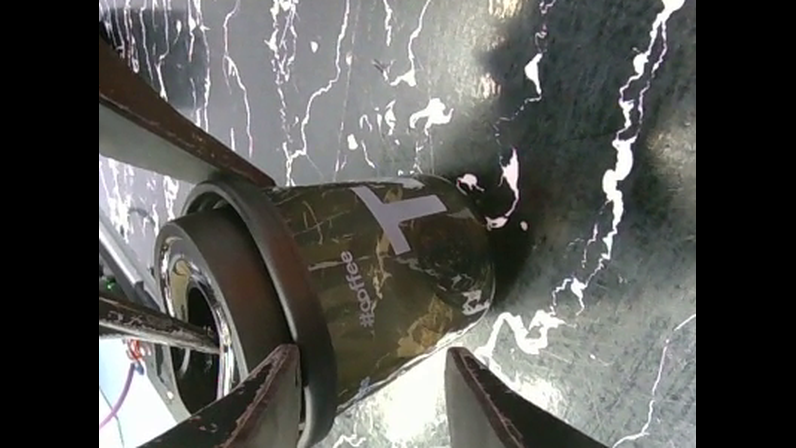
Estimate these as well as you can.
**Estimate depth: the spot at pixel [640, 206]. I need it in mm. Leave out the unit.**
174

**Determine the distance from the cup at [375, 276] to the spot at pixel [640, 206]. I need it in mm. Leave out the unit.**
80

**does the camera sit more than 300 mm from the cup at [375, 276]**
No

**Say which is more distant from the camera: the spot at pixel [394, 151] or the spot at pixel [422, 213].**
spot at pixel [394, 151]

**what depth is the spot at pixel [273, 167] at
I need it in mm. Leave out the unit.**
333

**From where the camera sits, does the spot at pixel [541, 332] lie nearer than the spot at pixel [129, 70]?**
No

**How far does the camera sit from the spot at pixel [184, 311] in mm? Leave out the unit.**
180

